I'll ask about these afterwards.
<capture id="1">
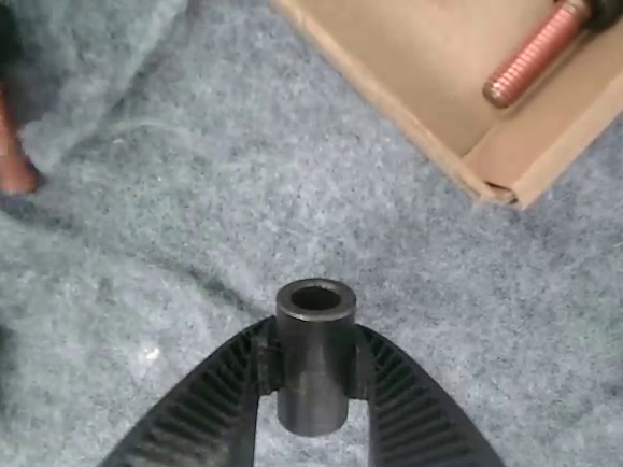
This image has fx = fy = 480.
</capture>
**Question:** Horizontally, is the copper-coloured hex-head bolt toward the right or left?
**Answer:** right

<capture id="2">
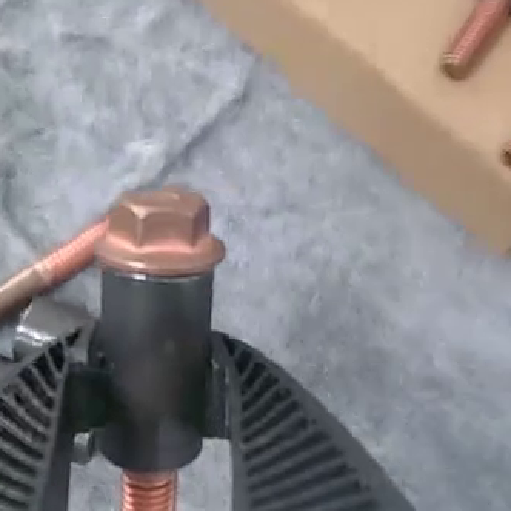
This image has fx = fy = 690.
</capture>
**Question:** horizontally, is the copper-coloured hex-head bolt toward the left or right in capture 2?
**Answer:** left

